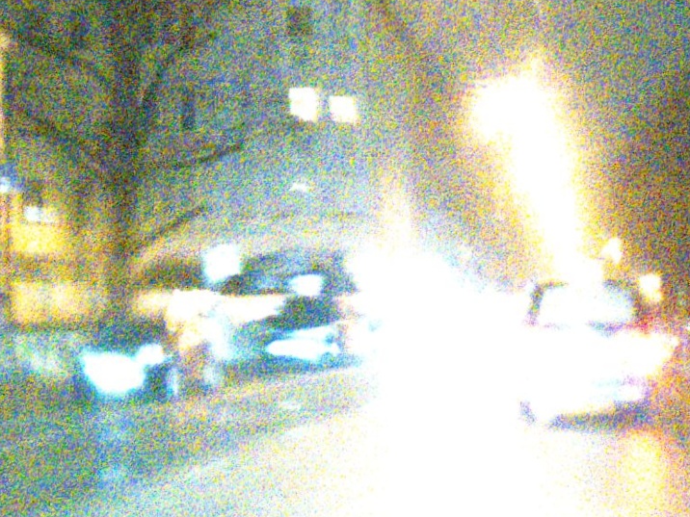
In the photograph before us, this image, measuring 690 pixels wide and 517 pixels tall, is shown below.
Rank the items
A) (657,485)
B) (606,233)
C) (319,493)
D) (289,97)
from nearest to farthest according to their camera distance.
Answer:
1. (319,493)
2. (657,485)
3. (606,233)
4. (289,97)

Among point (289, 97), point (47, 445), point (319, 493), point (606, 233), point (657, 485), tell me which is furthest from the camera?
point (289, 97)

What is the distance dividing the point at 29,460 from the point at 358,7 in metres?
52.7

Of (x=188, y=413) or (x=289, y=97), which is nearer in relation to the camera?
(x=188, y=413)

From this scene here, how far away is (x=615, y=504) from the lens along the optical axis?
497 inches

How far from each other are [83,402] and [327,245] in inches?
1666

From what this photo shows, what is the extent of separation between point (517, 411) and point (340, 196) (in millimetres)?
46554

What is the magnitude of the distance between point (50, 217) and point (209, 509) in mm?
57837

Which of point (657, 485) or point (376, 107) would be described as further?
point (376, 107)

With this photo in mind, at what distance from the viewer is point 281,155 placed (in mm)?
66981

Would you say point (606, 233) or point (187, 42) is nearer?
point (606, 233)

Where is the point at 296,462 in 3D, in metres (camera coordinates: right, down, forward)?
(-0.50, 2.00, 15.99)

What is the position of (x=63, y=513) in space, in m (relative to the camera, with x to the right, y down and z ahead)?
(-2.17, 1.87, 11.96)

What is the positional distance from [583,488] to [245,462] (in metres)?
3.86

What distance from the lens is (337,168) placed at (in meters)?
67.2

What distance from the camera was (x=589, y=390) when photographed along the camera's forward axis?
21.2 m

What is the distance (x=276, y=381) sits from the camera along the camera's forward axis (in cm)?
4006

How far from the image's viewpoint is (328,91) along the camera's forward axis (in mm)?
67009

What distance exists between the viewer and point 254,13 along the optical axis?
68.0 metres

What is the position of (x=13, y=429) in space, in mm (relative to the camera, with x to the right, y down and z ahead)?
(-4619, 2271, 21701)

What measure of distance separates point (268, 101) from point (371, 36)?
17.2 ft

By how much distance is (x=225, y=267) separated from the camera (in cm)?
4363

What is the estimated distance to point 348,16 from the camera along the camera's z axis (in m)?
67.9
